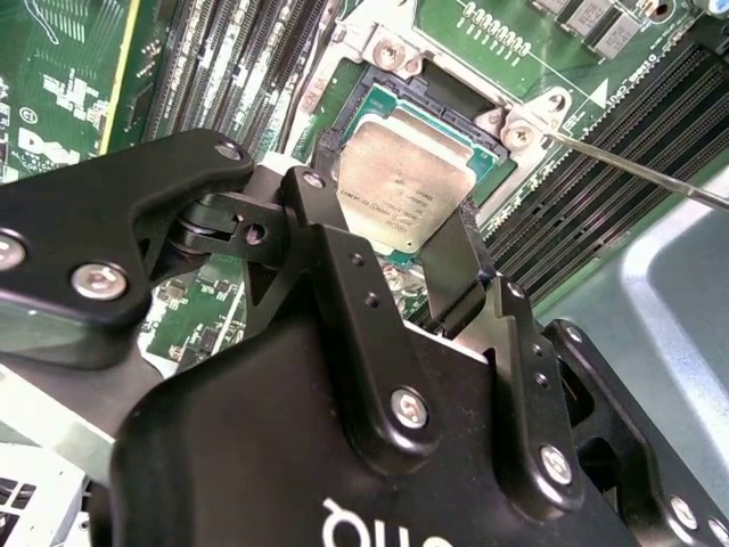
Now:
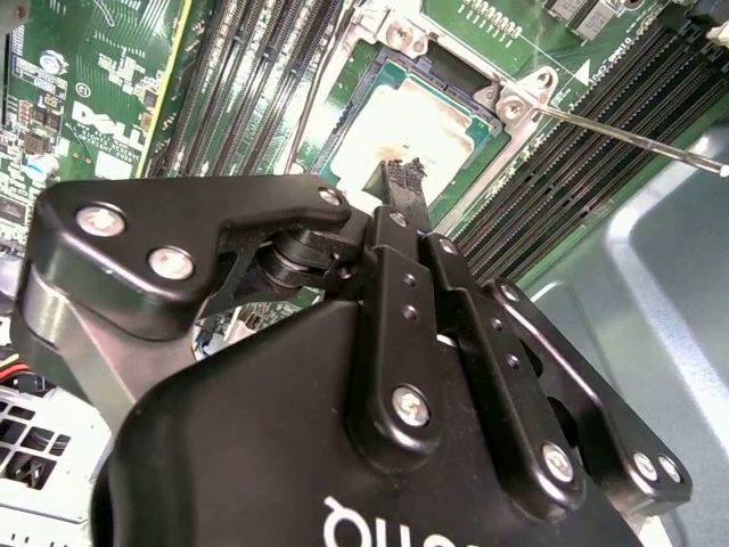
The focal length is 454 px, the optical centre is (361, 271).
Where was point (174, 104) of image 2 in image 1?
[130, 134]
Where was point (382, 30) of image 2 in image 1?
[368, 47]
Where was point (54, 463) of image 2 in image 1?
[16, 517]
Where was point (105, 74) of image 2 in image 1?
[52, 98]
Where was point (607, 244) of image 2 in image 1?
[622, 279]
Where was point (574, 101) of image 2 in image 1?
[589, 126]
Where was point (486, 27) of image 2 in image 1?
[490, 44]
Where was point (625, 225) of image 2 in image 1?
[643, 258]
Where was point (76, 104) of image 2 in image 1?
[22, 131]
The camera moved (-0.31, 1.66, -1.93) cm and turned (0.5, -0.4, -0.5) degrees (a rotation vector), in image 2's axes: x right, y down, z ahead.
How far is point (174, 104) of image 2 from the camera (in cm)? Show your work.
In image 1: (130, 134)
Lens distortion: small
Without the rotation = (130, 134) rotated by (-0.5, 0.4, 0.5) degrees = (136, 137)
Parallax in x = 136 − 174 = -38 px
Pixels from centre = 136 − 361 = -225 px
Depth = (focal length × move right − pixels from centre × move ahead) ÷ parallax = (454 × (-0.31) − (-225) × (-1.93)) ÷ (-38) = (-140.74 − 434.25) ÷ (-38) = -574.99 ÷ (-38) = 15.1 cm
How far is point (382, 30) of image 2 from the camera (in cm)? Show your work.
In image 1: (368, 47)
Lens distortion: small
Without the rotation = (368, 47) rotated by (-0.5, 0.4, 0.5) degrees = (373, 52)
Parallax in y = 52 − 30 = 22 px
Pixels from centre = 52 − 271 = -219 px
Depth = (focal length × move down − pixels from centre × move ahead) ÷ parallax = (454 × 1.66 − (-219) × (-1.93)) ÷ 22 = (753.64 − 422.67) ÷ 22 = 330.97 ÷ 22 = 15.0 cm
